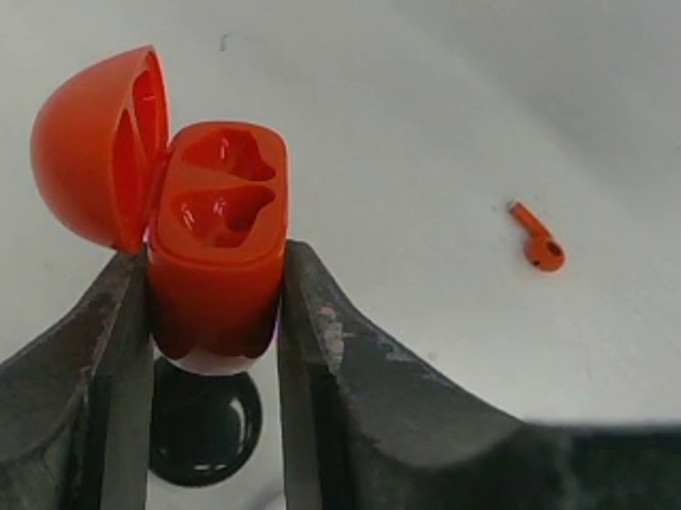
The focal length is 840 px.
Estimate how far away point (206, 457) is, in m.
0.287
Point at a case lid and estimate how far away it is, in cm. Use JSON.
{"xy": [99, 137], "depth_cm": 11.7}
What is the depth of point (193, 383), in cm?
29.7
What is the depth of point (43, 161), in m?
0.121
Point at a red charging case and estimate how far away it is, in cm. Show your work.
Position in the image: (203, 195)
Edge pixels: (86, 71), (274, 312)
Span in the image = √((274 - 86)² + (312 - 71)²) = 306 px
True span ≈ 4.6 cm
Depth = focal length · true span / span in the image = 840 · 4.6 / 306 = 12.6 cm
